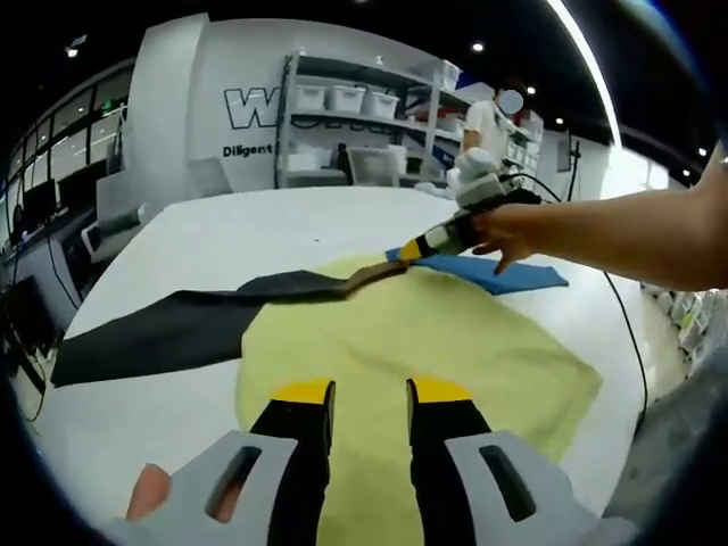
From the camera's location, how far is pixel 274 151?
84.54 inches

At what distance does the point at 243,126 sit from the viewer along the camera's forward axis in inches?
73.27

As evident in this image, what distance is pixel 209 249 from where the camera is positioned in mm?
381

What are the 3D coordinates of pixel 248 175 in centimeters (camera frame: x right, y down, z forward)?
(-124.4, -99.5, 212.6)

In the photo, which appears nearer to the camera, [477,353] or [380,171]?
[477,353]

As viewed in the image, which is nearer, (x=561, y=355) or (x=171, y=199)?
(x=561, y=355)

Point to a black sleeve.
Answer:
[148,336]

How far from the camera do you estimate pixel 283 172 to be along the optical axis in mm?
1766

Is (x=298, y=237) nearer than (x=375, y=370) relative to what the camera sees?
No

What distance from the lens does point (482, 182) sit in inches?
10.25

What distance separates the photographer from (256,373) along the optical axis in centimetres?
17.8

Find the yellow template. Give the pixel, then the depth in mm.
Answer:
(421, 341), 240 mm

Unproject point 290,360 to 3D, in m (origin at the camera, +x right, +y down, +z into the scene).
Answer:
(-0.071, 0.078, 0.199)

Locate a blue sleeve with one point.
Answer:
(489, 271)

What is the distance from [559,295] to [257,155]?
2603mm

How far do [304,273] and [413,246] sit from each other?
0.155 meters

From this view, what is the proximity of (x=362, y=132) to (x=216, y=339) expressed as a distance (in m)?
2.858

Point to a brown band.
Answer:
(364, 276)

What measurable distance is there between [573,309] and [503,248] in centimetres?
21.6

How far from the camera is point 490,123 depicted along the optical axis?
121.5 cm

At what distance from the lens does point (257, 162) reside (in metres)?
2.111
